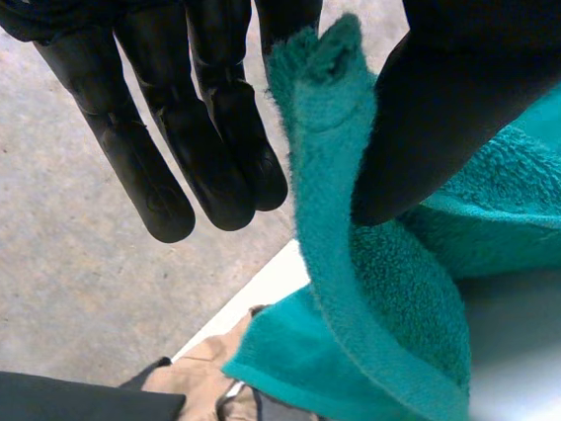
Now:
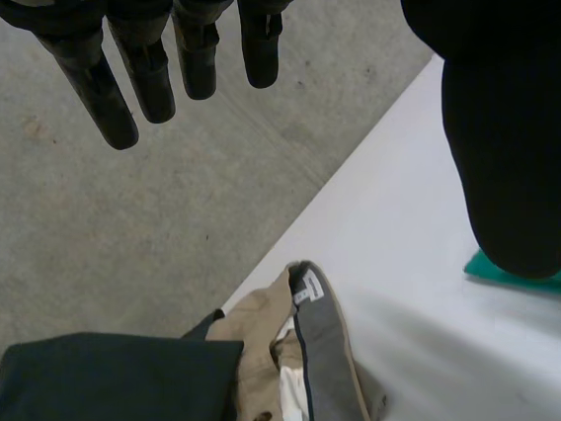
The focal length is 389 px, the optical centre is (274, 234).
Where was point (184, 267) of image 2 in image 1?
[134, 306]
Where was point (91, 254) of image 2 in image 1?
[26, 281]
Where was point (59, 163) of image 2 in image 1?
[7, 174]
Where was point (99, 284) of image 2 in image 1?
[30, 317]
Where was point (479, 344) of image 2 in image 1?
[493, 415]
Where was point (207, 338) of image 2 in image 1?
[144, 389]
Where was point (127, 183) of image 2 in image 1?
[83, 205]
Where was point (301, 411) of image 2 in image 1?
out of view
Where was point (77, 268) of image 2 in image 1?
[6, 296]
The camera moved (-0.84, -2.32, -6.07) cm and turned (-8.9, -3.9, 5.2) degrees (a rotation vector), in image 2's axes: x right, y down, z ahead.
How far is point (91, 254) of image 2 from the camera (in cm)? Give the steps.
In image 1: (26, 281)
Lens distortion: small
Corrected for the turn = (26, 281) rotated by (8.9, 3.9, -5.2) degrees = (66, 240)
Disparity in x = 66 − 91 = -25 px
Pixels from centre = 66 − 274 = -208 px
Depth = (focal length × move right − pixels from centre × move ahead) / disparity = (389 × (-0.84) − (-208) × (-6.07)) / (-25) = (-326.76 − 1262.56) / (-25) = -1589.32 / (-25) = 63.6 cm
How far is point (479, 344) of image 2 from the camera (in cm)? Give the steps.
In image 1: (493, 415)
Lens distortion: small
Corrected for the turn = (493, 415) rotated by (8.9, 3.9, -5.2) degrees = (529, 331)
Disparity in x = 529 − 479 = 50 px
Pixels from centre = 529 − 274 = 255 px
Depth = (focal length × move right − pixels from centre × move ahead) / disparity = (389 × (-0.84) − 255 × (-6.07)) / 50 = (-326.76 − (-1547.85)) / 50 = 1221.09 / 50 = 24.4 cm
